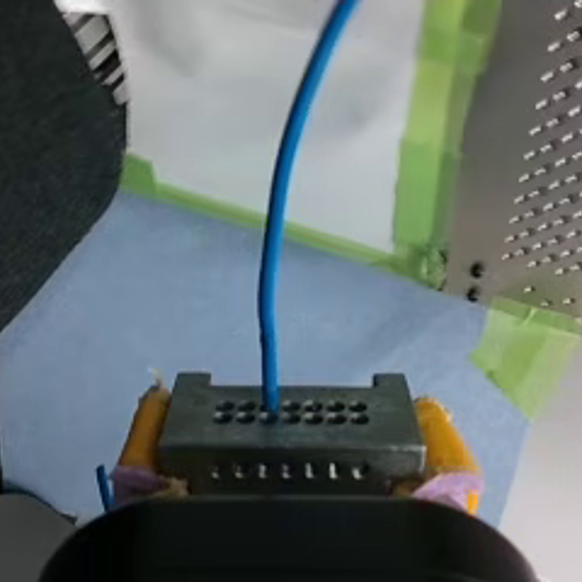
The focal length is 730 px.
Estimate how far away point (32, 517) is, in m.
1.01
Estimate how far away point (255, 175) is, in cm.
63.1
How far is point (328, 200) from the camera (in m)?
0.61
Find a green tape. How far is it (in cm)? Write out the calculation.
Location: (529, 335)
Edge pixels: (505, 391), (540, 309)
Size in pixels = √((540 - 505)² + (391 - 309)²) = 89 px
True size ≈ 7.5 cm
Distance from the camera = focal length · true size / size in pixels = 730 · 7.5 / 89 = 61.5 cm
